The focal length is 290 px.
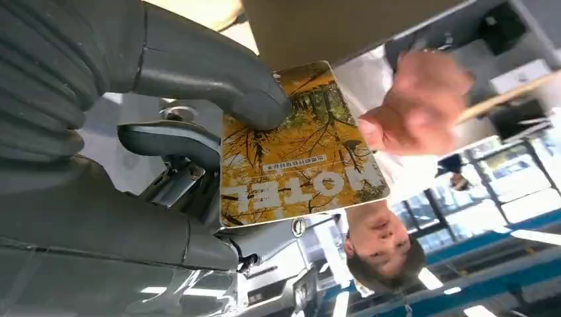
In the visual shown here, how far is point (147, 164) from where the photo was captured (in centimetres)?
140.4
